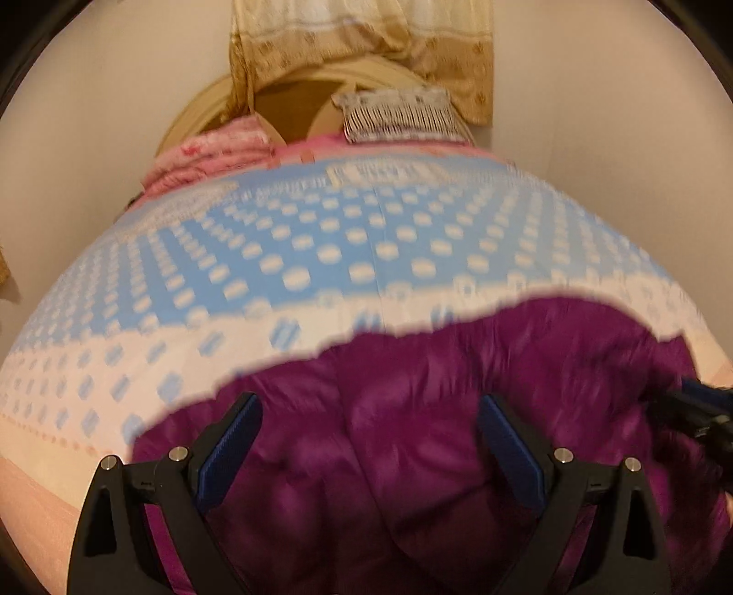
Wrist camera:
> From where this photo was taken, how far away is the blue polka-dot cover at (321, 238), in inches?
14.8 in
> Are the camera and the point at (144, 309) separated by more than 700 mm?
nope
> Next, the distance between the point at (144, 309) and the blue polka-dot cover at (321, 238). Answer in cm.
26.6 cm
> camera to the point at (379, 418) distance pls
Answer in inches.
6.2 in
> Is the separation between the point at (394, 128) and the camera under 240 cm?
yep
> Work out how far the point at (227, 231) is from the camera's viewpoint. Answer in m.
0.431 m
